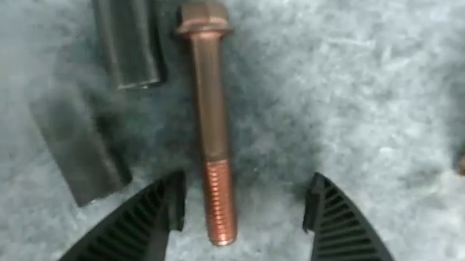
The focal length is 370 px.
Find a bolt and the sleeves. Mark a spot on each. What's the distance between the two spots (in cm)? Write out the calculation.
Bolt: at (210, 122), depth: about 11.0 cm
Sleeves: at (126, 24), depth: about 10.5 cm
Gap in the image plane: about 3.7 cm
Depth gap = 11.0 - 10.5 = 0.5 cm
Straight-line distance = sqrt(gap in the image plane^2 + depth gap^2) = sqrt(3.7^2 + 0.5^2) = 3.7 cm
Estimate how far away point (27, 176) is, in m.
0.12
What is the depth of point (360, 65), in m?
0.12
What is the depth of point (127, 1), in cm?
10.5
